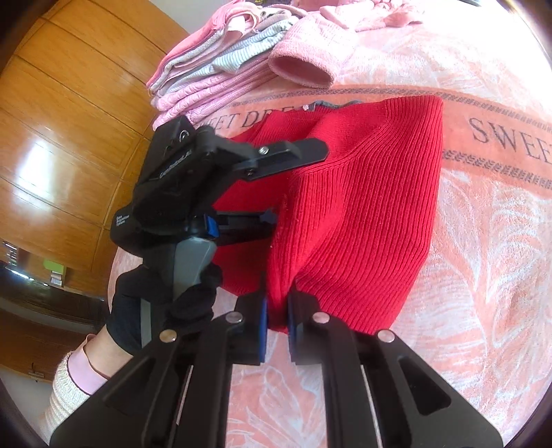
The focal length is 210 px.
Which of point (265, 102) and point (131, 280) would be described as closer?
point (131, 280)

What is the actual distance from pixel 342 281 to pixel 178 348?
125 mm

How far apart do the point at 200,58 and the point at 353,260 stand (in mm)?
514

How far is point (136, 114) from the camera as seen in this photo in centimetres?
123.9

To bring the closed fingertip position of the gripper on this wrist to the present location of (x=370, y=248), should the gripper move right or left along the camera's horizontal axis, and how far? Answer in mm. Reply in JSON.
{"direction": "right", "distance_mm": 70}

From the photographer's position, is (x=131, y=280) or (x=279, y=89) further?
(x=279, y=89)

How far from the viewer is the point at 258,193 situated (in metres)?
0.263

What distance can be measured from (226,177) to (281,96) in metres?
0.312

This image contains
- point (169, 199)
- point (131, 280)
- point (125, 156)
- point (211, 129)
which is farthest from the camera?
point (125, 156)

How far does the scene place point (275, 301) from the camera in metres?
0.104

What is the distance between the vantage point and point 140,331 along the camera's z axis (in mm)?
129

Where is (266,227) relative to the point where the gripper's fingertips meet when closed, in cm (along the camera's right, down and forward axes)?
(-1.2, -3.5, 8.3)

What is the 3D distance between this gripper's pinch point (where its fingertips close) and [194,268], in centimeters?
6.5

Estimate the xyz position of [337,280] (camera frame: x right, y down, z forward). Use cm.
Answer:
(4.6, 4.1, 15.4)

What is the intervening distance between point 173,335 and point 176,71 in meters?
0.594

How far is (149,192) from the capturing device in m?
0.111

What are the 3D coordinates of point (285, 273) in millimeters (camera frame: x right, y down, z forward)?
(4, 24, 107)

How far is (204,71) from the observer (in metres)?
0.360

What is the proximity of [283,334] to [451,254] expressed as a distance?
18.6 centimetres

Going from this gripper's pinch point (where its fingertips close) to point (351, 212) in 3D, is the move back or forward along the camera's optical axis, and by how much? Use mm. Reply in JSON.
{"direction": "forward", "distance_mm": 37}

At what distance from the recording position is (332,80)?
0.870 ft

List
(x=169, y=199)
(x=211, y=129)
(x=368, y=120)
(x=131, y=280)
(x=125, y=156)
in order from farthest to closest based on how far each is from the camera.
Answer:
(x=125, y=156), (x=368, y=120), (x=131, y=280), (x=169, y=199), (x=211, y=129)

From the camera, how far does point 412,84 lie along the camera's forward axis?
8.26 inches

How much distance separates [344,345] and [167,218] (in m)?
0.133

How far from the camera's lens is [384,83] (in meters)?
0.235

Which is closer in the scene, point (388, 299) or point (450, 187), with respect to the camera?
point (388, 299)

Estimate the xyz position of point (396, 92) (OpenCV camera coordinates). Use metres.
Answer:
(0.169, -0.190, 0.220)
